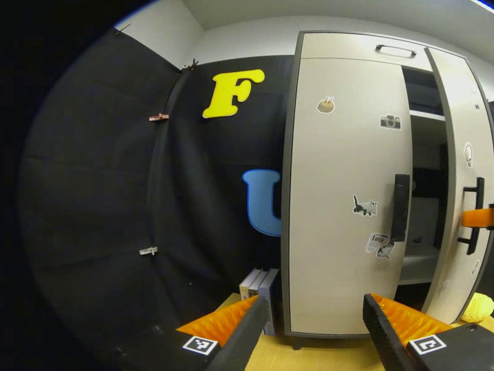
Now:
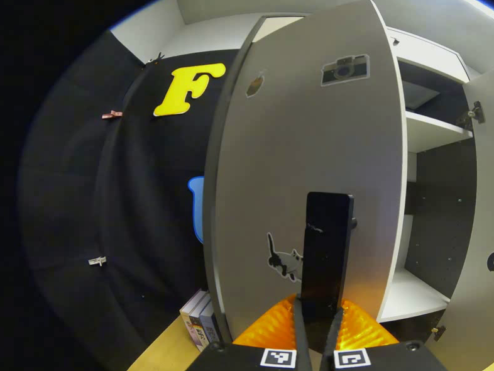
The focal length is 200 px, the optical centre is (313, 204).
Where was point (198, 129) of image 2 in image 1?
[248, 129]
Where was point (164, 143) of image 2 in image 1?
[217, 144]
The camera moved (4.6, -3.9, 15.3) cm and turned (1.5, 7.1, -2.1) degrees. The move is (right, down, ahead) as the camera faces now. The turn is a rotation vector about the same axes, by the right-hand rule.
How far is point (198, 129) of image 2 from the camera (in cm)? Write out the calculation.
Match in image 1: (248, 129)
Lens distortion: too large to triangulate
Depth ~ 56.0 cm
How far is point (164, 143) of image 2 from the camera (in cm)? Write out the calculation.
Match in image 1: (217, 144)
Lens distortion: too large to triangulate
Depth ~ 52.7 cm
